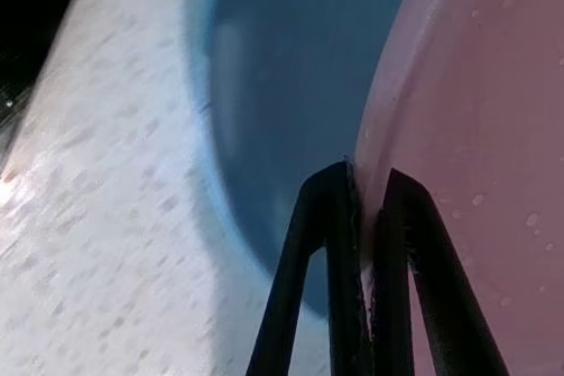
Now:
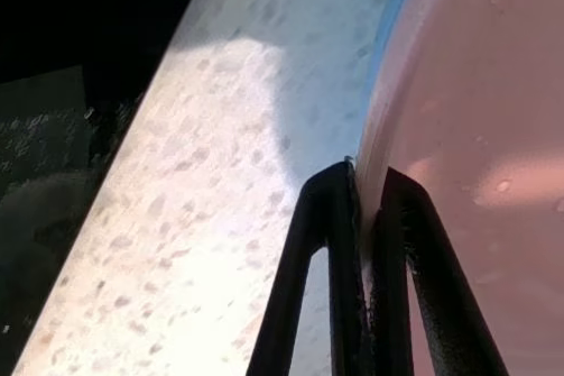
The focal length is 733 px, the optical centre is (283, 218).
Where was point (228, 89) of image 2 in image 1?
[104, 81]
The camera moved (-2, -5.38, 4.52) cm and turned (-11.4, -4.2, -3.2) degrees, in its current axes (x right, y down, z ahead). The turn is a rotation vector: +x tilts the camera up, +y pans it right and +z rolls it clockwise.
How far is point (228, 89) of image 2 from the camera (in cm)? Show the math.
Same point in image 1: (104, 81)
Lens distortion: small
Corrected for the turn = (104, 81) rotated by (11.4, 4.2, 3.2) degrees = (164, -84)
Disparity in y = -84 - 89 = -173 px
Pixels from centre = -84 - 218 = -302 px
Depth = (focal length * move down - pixels from centre * move ahead) / disparity = (733 * (-5.38) - (-302) * 4.52) / (-173) = (-3943.54 - (-1365.04)) / (-173) = -2578.5 / (-173) = 14.9 cm
